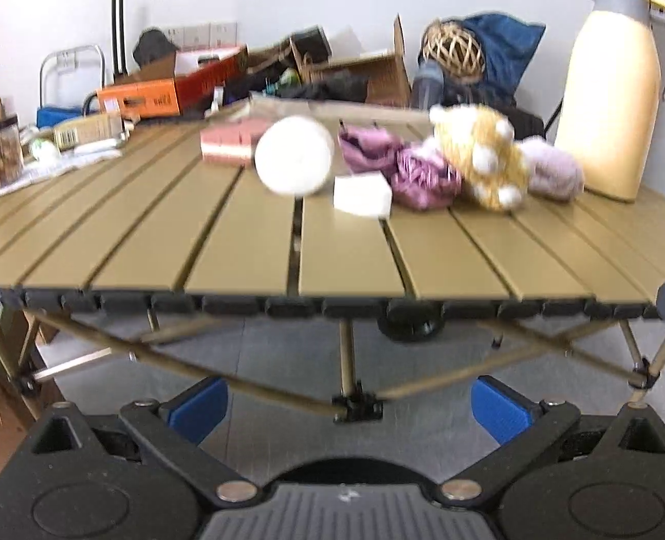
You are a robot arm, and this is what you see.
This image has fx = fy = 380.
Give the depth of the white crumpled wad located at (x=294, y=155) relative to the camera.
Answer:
28.4 cm
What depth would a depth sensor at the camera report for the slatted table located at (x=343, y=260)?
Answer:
21.7 cm
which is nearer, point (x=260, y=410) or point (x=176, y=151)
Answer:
point (x=176, y=151)
